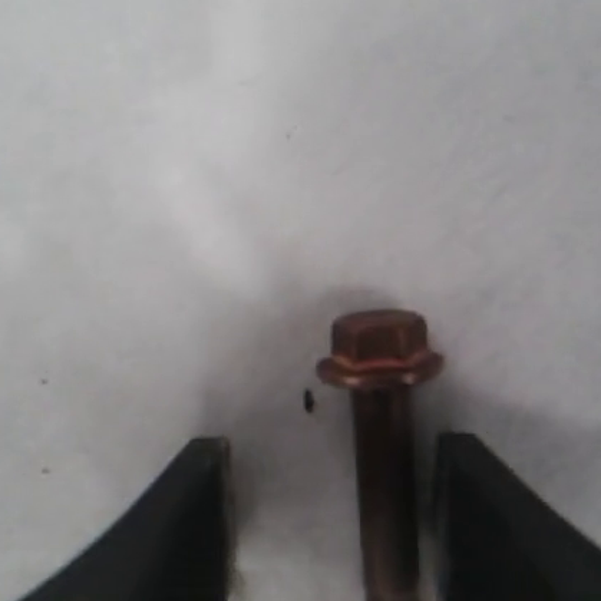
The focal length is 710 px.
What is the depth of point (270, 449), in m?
0.128
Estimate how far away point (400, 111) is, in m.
0.122
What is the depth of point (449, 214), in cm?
12.3
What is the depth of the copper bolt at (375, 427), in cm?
12.2
